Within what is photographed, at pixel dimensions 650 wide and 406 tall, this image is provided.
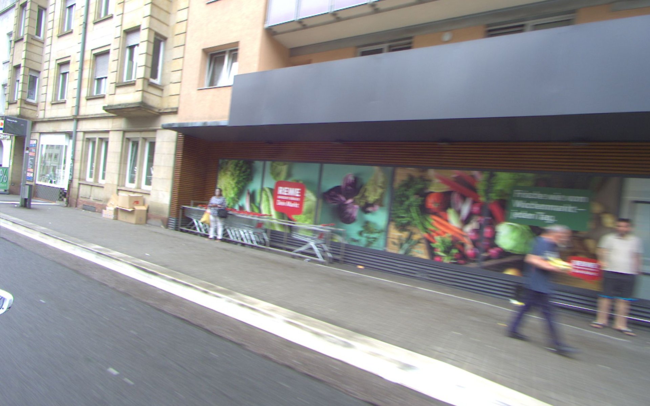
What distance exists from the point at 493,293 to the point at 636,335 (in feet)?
7.37

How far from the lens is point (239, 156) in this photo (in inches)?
441

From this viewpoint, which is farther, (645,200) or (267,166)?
(267,166)

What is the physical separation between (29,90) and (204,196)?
1541cm

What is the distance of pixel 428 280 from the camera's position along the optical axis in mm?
7739

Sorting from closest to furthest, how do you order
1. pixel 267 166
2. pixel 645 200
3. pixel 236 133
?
pixel 645 200 → pixel 236 133 → pixel 267 166

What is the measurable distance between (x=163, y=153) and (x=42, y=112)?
1123cm

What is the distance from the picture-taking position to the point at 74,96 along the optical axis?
15.5 m

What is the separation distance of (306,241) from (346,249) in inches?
43.5

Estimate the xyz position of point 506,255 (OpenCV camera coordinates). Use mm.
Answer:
(3755, 883, 6981)

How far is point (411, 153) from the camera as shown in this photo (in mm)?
8114

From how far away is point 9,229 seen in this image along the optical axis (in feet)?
31.4

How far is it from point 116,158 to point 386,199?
11.2 m

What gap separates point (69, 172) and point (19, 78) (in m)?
6.58

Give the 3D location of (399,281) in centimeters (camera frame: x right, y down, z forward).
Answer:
(168, 154, 766)

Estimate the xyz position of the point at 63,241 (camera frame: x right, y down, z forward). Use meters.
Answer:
(-6.14, 0.67, 7.80)

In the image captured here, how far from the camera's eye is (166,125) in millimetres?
11646

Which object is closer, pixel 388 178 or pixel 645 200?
pixel 645 200

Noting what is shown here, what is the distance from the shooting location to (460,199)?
752 cm

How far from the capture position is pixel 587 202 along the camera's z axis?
6310 millimetres

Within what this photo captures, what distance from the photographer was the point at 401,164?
822 cm

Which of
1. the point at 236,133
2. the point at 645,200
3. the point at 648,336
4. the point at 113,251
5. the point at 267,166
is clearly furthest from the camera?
the point at 267,166

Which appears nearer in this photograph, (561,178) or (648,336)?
(648,336)
